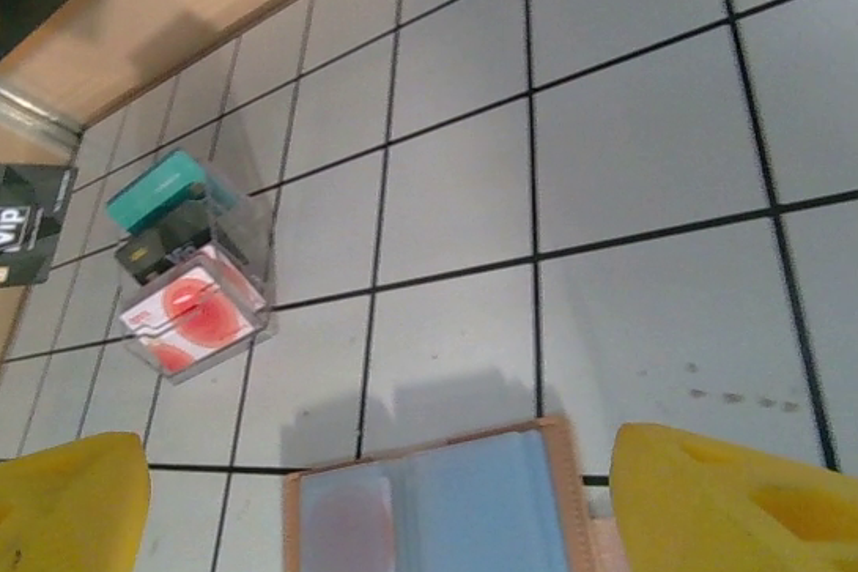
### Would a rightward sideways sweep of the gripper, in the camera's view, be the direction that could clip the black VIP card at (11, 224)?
no

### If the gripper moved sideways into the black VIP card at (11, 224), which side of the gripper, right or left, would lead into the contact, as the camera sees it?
left

